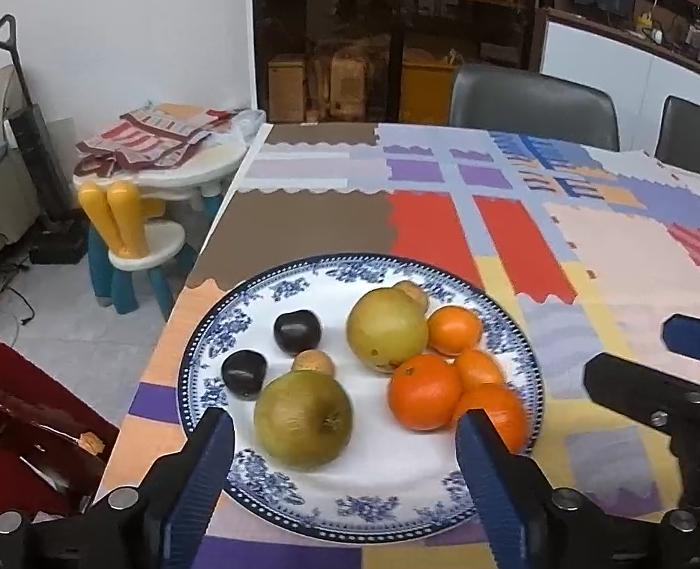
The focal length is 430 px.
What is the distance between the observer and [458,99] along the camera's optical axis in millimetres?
676

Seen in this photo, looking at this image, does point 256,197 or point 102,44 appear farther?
point 102,44

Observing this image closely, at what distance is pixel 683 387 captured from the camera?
96mm

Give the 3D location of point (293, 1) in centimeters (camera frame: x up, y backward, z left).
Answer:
(89.1, -111.3, 17.3)

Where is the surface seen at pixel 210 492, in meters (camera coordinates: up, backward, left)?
(-0.050, -0.089, 0.034)

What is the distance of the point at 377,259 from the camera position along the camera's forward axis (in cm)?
32.7

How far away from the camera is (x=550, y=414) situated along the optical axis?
0.753 feet

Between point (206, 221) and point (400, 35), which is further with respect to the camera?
point (206, 221)

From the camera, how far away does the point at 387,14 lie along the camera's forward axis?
1143 millimetres

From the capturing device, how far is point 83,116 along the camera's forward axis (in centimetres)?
145.2

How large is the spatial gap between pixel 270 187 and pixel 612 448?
403 mm

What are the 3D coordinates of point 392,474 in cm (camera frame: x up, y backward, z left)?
(-9.5, -19.8, -2.2)

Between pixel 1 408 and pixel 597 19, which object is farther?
pixel 597 19

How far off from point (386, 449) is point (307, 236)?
0.217 metres

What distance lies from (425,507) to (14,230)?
2.055 metres

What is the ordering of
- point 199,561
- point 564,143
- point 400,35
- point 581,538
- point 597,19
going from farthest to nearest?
point 597,19, point 400,35, point 564,143, point 199,561, point 581,538

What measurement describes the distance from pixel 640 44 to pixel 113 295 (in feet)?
6.204

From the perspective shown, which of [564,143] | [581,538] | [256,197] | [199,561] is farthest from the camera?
[564,143]

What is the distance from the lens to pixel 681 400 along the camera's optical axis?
3.64 inches

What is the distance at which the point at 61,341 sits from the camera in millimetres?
1215

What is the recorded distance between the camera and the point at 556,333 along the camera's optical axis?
286mm

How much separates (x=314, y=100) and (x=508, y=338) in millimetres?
1238

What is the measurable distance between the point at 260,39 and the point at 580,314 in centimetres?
116.7
